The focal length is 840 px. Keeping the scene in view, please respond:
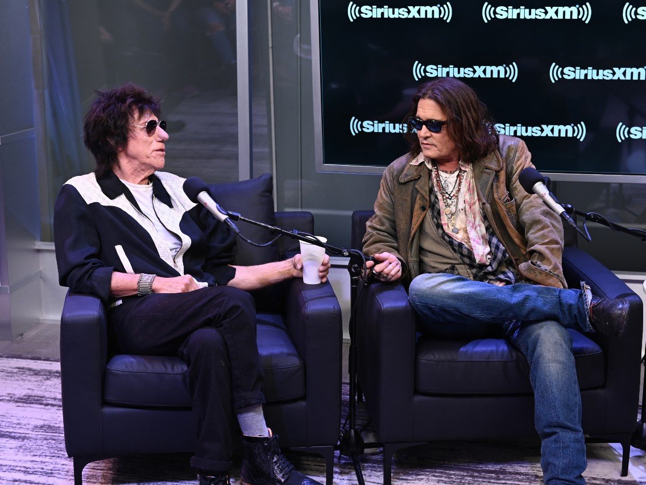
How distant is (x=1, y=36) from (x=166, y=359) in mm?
2084

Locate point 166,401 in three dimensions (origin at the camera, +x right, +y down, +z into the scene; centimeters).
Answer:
(-50, 51, 272)

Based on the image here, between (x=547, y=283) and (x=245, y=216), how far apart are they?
116cm

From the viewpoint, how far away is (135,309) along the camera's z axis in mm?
2809

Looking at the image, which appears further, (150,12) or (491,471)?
(150,12)

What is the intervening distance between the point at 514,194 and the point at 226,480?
1450 mm

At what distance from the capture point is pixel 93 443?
2739 millimetres

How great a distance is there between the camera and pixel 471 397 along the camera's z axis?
2.83m

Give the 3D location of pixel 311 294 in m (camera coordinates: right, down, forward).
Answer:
(-0.04, 0.18, 2.88)

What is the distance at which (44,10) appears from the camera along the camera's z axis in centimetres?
421

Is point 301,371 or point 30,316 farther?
point 30,316

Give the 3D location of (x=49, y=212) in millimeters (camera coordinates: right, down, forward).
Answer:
(-1432, -156, 4434)

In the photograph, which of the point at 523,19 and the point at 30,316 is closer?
the point at 523,19

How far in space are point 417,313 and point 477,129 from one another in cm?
74

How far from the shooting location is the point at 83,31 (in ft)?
13.9

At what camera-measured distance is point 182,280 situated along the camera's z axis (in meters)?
2.90

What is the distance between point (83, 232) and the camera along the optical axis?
2.89m

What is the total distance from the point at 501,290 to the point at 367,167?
3.53 ft

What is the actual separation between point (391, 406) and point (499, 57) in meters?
1.57

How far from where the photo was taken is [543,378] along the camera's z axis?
2671 mm

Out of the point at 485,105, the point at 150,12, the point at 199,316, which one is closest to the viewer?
the point at 199,316

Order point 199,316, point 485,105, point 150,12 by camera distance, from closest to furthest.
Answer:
point 199,316 < point 485,105 < point 150,12

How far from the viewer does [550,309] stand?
277 cm
